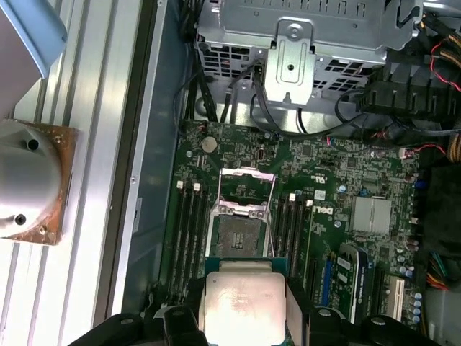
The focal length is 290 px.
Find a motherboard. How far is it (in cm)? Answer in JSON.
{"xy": [319, 203], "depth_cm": 35.6}
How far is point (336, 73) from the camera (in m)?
0.32
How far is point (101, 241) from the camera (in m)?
0.38
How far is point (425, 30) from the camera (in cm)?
27.1
